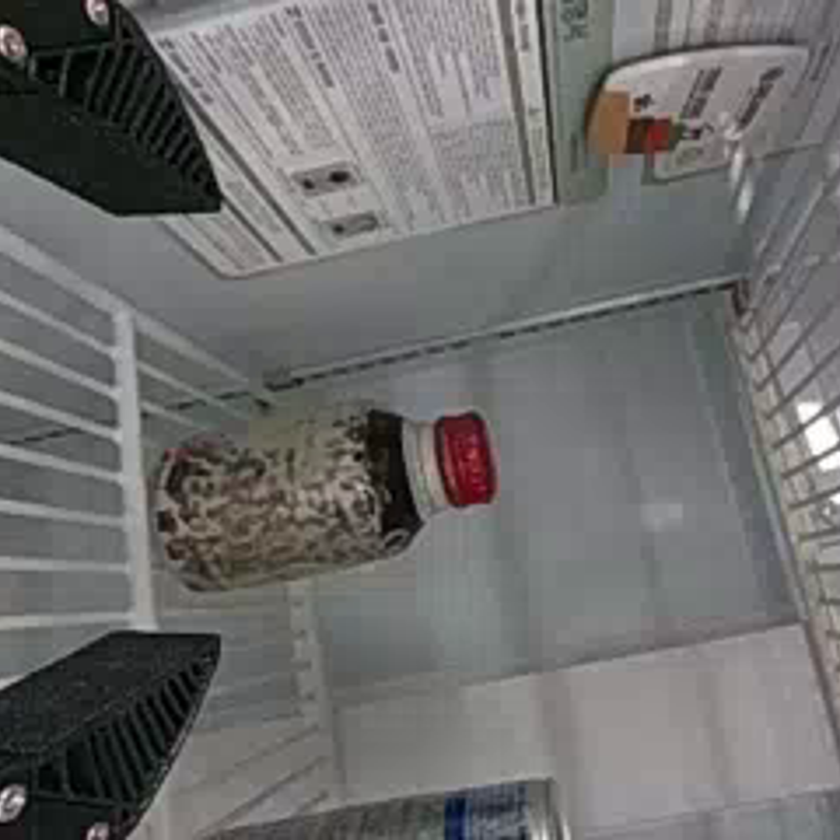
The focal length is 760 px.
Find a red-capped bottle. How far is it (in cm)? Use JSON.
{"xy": [288, 505], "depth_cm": 28.0}
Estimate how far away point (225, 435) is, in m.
0.299
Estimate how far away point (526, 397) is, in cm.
45.9
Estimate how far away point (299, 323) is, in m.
0.377
